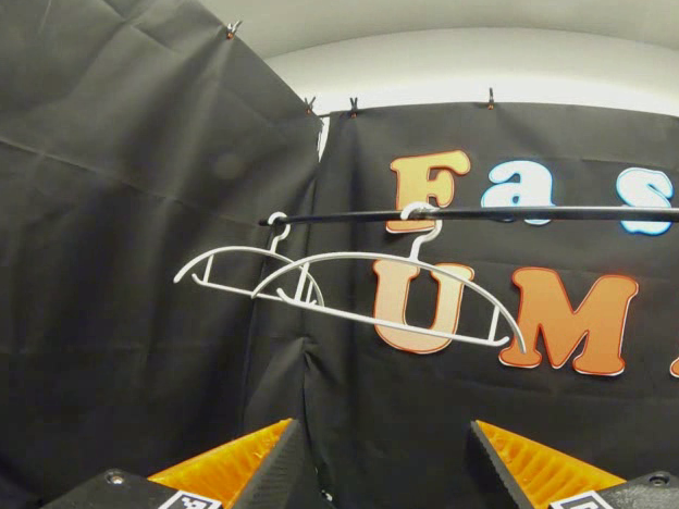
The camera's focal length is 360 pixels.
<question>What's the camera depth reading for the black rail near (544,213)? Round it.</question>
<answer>37 centimeters</answer>
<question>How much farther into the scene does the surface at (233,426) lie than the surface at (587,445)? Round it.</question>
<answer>32 centimeters</answer>
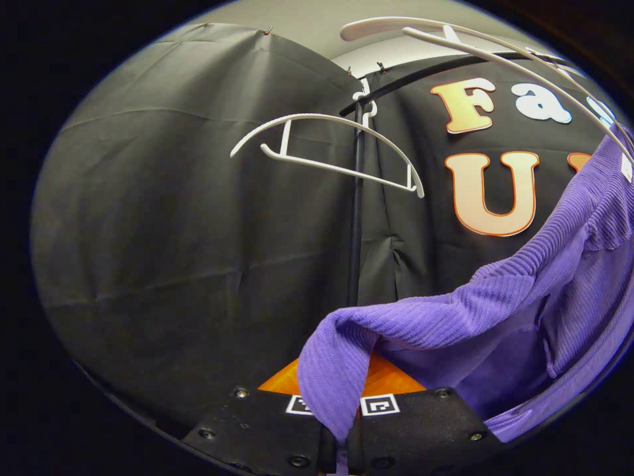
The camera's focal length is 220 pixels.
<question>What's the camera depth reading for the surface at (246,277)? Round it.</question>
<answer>43 centimeters</answer>
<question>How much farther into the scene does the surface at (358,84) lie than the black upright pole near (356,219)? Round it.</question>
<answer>47 centimeters</answer>
